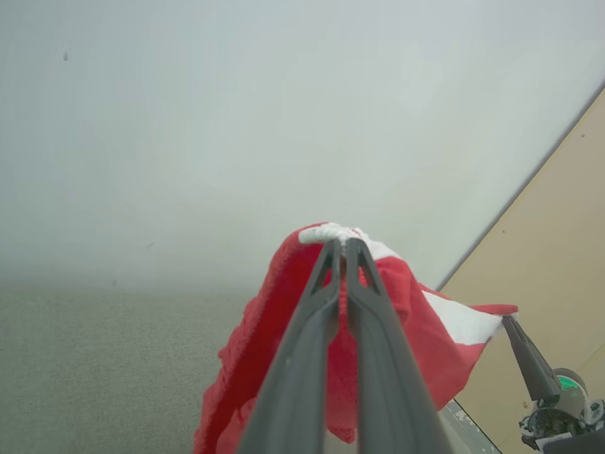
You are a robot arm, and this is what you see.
(1) What's the distance between the pale wall at (186, 127) and the grey cushion at (61, 366)?
Solution: ~0.372 m.
(2) Estimate how far from the lens the grey cushion at (61, 366) is.
Solution: ~0.344 m.
(3) is the camera less than 0.2 m away from the pale wall at (186, 127)
Solution: No.
